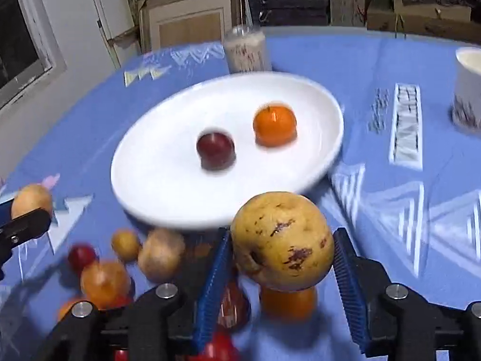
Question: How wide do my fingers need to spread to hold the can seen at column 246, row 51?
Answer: 59 millimeters

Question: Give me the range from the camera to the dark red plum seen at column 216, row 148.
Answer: 276 millimeters

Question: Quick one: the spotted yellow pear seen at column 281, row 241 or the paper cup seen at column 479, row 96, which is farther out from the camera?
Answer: the paper cup

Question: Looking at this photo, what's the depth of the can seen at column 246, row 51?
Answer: 382 millimeters

